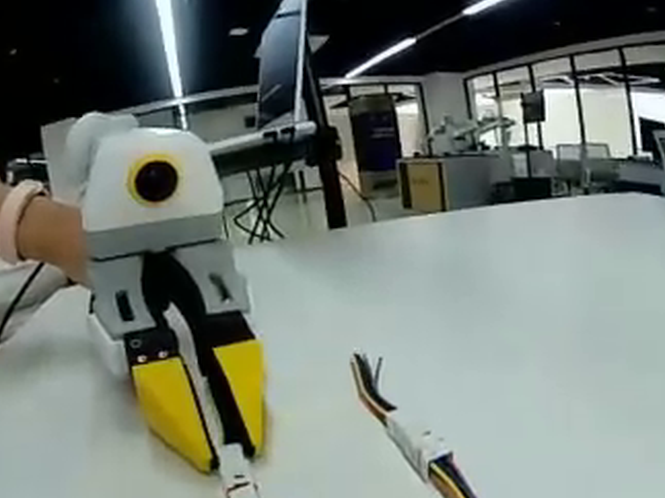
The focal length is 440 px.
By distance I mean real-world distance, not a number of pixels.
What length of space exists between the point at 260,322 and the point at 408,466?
0.608 feet

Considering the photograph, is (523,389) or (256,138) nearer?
(523,389)

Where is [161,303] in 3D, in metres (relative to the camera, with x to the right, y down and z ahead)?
(-0.093, 0.029, 0.222)

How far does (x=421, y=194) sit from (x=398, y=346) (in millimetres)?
5014

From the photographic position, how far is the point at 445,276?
370 millimetres

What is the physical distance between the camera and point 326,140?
68.7 cm

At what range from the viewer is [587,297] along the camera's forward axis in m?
0.29

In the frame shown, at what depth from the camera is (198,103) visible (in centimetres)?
534.2

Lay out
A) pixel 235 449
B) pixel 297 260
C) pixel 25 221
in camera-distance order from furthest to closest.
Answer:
pixel 297 260, pixel 25 221, pixel 235 449

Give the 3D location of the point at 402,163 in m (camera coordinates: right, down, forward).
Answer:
(0.876, -1.054, 5.226)

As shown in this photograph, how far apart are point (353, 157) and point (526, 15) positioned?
3.08m

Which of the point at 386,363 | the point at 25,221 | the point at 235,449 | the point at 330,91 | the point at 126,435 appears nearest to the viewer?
the point at 235,449

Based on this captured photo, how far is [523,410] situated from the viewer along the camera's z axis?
16.7cm

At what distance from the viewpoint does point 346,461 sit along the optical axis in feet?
0.49

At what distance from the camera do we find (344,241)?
0.57 meters

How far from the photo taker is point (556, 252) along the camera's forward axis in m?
0.42

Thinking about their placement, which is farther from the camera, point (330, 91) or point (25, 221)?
point (330, 91)

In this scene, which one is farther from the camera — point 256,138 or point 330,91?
point 330,91

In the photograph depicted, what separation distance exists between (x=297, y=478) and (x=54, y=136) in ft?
19.75

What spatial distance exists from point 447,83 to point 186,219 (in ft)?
22.12

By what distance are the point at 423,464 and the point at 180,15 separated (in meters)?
4.45

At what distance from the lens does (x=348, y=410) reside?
0.604ft

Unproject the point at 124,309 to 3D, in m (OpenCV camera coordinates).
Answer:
(-0.098, 0.027, 0.188)
